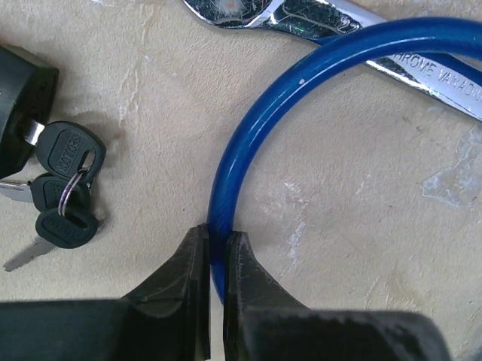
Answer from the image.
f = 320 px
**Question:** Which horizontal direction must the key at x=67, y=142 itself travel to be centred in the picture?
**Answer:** right

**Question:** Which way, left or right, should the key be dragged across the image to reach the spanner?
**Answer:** right

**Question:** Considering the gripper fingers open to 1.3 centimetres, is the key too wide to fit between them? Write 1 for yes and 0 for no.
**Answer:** 1

